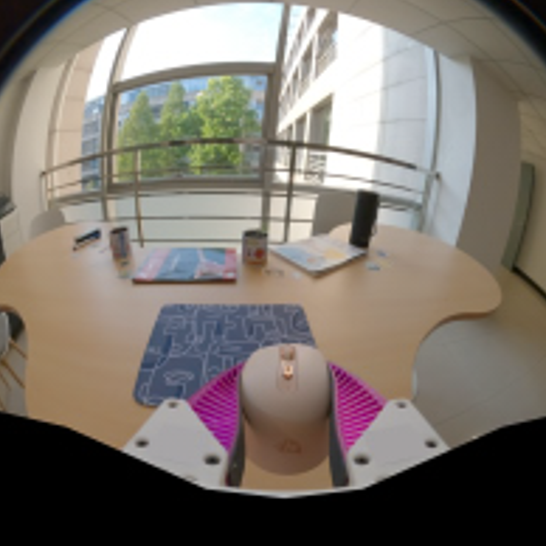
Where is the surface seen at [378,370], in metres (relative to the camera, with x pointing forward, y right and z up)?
(0.371, 0.179, -0.166)

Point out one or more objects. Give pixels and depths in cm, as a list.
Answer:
- table [83, 322]: 40.6 cm
- mat [218, 341]: 41.3 cm
- mouse [285, 412]: 10.3 cm

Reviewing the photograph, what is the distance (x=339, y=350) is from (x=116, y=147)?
7.917 ft

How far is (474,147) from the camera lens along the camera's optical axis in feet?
4.129

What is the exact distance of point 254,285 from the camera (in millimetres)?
593

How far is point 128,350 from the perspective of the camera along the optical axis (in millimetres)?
368

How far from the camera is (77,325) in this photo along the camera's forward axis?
39.5cm

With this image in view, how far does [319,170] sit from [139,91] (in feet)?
6.088

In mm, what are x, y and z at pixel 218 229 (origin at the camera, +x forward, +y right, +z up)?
(2082, -478, 378)

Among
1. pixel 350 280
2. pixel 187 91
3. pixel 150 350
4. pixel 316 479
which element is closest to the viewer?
pixel 316 479

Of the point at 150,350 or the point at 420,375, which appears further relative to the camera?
the point at 420,375

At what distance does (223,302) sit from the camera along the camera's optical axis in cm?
52.5

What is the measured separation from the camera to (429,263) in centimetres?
80.6

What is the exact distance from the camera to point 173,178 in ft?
6.147

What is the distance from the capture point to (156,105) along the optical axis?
1.567 m

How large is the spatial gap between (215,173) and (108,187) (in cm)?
109.2

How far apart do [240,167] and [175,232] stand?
0.798m

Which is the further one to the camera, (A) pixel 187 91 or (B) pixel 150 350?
(A) pixel 187 91
